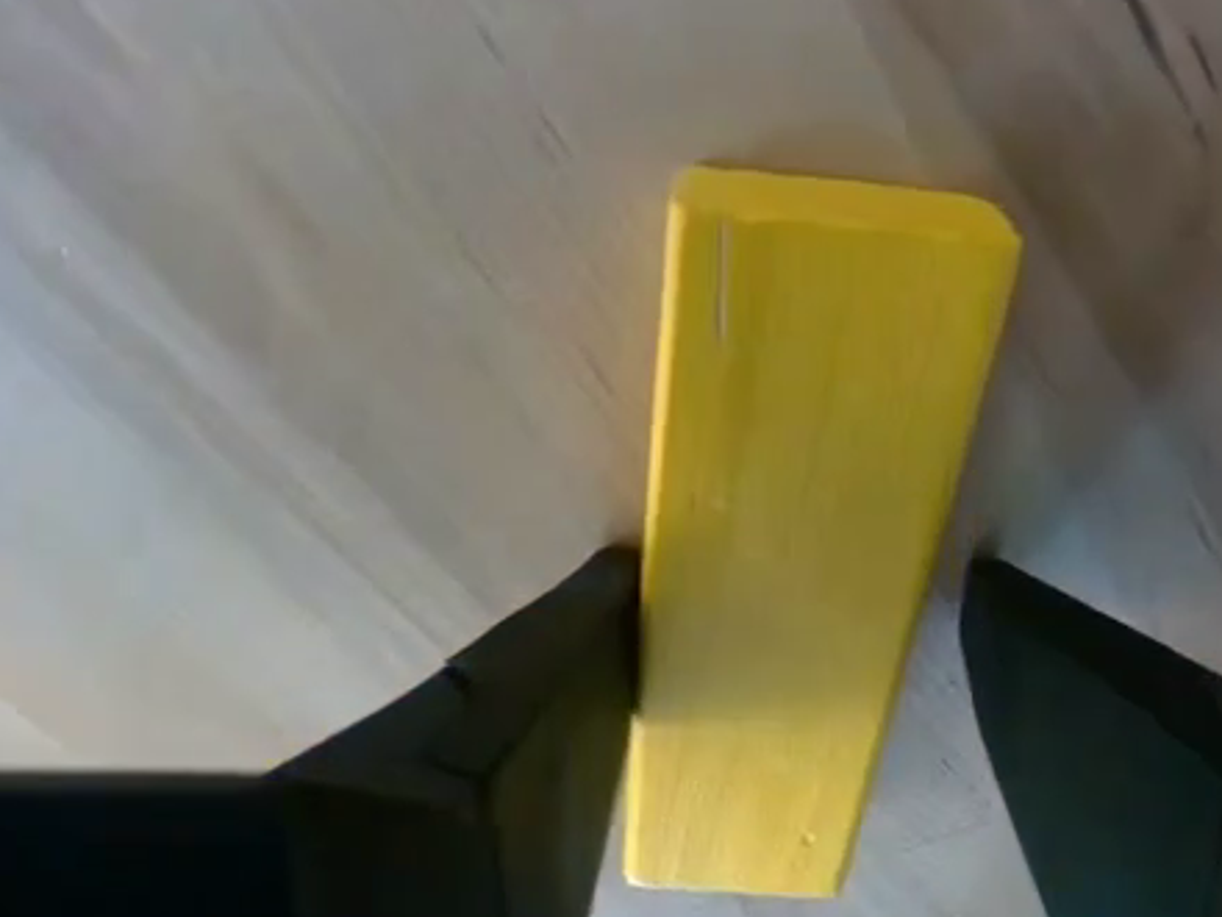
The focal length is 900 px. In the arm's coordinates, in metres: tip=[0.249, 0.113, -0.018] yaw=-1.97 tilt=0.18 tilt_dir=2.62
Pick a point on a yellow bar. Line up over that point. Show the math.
Yellow bar: pixel (809, 532)
Going straight down, the gripper lands at: (816, 601)
Offset right in the image ≈ -0.003 m
Offset up in the image ≈ 0.022 m
Image right, in the arm's axes = (cos(yaw), sin(yaw)) = (cos(-1.97), sin(-1.97)) = (-0.389, -0.921)
Image up, in the arm's axes = (-sin(yaw), cos(yaw)) = (0.921, -0.389)
Move = offset right · image right + offset up · image up = -0.003 · (-0.389, -0.921) + 0.022 · (0.921, -0.389) = (0.021, -0.006) m
New position = tip + move = (0.249, 0.113) + (0.021, -0.006) = (0.270, 0.107) m
Length of the move = √(0.021² + (-0.006)²) = 0.022 m
Lined up before moving (within 0.02 m)? 0.022 ≥ 0.02, so no
